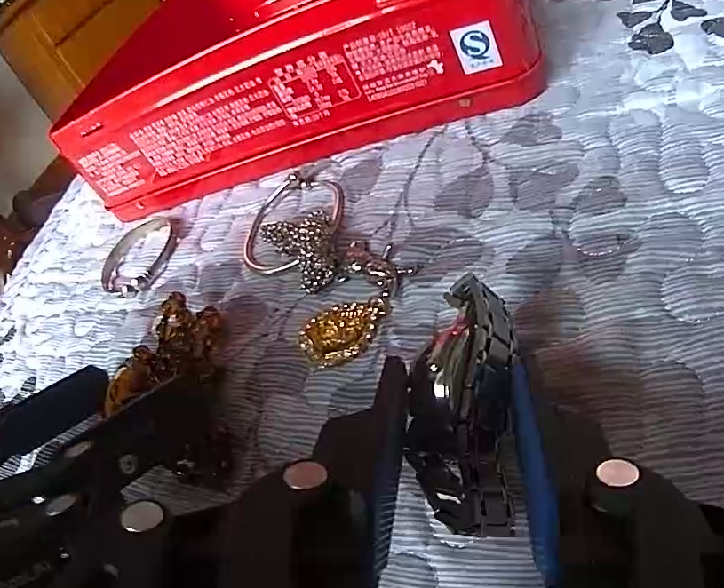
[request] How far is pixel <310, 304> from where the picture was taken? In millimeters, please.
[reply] 188
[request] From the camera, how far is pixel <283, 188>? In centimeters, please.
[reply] 22.2
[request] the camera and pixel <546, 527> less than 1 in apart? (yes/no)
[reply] no
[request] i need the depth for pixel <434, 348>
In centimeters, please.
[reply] 11.9
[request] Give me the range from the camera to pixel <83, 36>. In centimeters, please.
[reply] 131.1
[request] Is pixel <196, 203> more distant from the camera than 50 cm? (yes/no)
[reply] no
